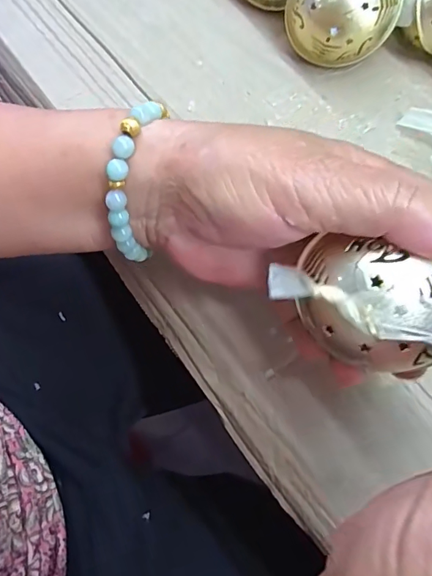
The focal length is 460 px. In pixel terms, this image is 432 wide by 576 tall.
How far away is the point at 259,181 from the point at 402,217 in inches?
1.79

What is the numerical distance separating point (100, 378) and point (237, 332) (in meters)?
0.17

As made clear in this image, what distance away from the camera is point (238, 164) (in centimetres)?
16.3

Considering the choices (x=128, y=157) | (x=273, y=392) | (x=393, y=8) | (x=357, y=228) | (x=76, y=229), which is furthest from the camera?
(x=393, y=8)

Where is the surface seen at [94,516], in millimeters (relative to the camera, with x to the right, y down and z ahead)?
(-105, 190, 381)

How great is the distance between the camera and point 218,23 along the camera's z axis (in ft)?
1.01

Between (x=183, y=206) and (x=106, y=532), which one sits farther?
(x=106, y=532)

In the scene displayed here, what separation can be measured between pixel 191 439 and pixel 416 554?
2.909ft

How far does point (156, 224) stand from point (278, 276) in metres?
0.06

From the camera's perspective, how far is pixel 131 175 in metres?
0.18

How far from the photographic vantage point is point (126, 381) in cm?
38.4

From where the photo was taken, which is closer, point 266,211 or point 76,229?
point 266,211

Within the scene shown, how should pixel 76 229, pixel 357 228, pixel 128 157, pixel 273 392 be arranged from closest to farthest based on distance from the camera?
1. pixel 357 228
2. pixel 128 157
3. pixel 76 229
4. pixel 273 392

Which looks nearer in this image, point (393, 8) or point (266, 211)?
point (266, 211)

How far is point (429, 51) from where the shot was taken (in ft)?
0.99

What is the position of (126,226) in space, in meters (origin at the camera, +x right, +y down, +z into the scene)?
(-0.041, -0.027, 0.199)

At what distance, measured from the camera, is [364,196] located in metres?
0.15

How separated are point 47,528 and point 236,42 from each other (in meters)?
0.36

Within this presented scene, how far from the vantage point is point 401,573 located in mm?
117

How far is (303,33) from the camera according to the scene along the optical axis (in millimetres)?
279

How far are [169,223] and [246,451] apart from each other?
13.5 cm

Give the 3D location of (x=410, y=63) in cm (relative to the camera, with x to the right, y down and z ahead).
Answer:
(11.8, -14.3, 30.9)

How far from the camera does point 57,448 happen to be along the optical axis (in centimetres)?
36.9
